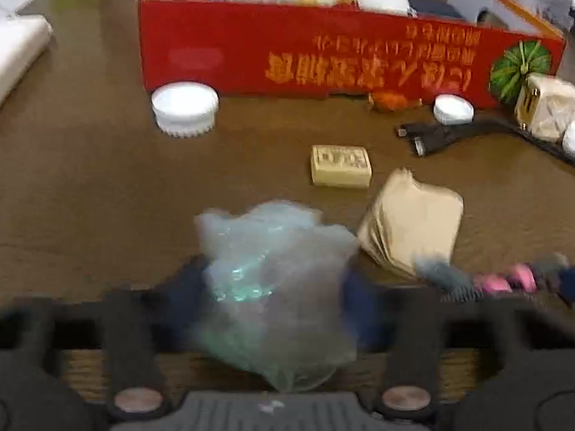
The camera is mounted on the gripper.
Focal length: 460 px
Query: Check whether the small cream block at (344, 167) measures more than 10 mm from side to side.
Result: Yes.
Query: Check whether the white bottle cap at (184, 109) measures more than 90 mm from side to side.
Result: No.
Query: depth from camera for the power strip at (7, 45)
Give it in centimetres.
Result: Depth: 31.8 cm.
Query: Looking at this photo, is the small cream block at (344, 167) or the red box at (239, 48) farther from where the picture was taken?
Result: The more distant is the red box.
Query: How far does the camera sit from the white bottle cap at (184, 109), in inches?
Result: It's about 10.8 in away.
